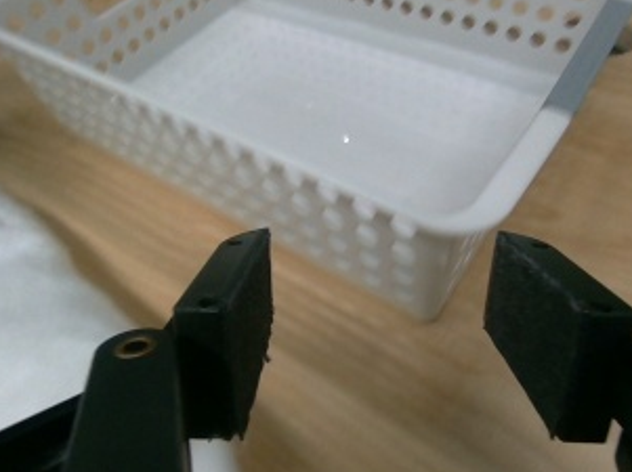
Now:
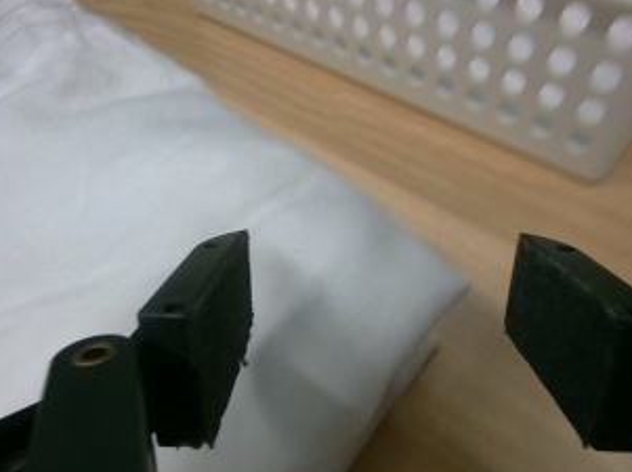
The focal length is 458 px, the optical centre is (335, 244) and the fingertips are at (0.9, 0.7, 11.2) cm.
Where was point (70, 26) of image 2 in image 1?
out of view
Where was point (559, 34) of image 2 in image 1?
[357, 216]
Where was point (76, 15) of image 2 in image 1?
out of view
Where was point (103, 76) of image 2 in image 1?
out of view
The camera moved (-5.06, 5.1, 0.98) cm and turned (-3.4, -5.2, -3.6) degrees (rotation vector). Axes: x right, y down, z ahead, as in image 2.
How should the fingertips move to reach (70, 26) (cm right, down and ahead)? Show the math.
In image 1: out of view, so can't triangulate
Estimated depth ≈ 20.3 cm
Right of the camera ≈ -11.9 cm
Down from the camera ≈ -9.8 cm
From the fingertips = (right, down, depth) - fingertips = (-11.9, -9.8, 20.3) - (0.9, 0.7, 11.2) = (-12.8, -10.5, 9.1) cm
Would closing now pinch that exact spot? no
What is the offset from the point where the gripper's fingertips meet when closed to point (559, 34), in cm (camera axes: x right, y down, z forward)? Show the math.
In image 1: (357, 216)
Lens distortion: small
Without the rotation = (357, 216) rotated by (3.4, 5.2, 3.6) degrees = (402, 191)
Shift in x = 402 - 559 = -157 px
Pixels from centre = 402 - 335 = 67 px
Depth = (focal length * move right - pixels from centre * move ahead) / shift = (458 * (-5.06) - 67 * 0.98) / (-157) = (-2317.48 - 65.66) / (-157) = -2383.14 / (-157) = 15.2 cm
Right of the camera = (x - centre x) * depth / focal length = (559 - 335) * 15.2 / 458 = 7.4 cm
Down from the camera = (y - centre y) * depth / focal length = (34 - 244) * 15.2 / 458 = -7.0 cm
From the fingertips = (right, down, depth) - fingertips = (7.4, -7.0, 15.2) - (0.9, 0.7, 11.2) = (6.5, -7.7, 4.0) cm
Would closing now pinch that exact spot? no
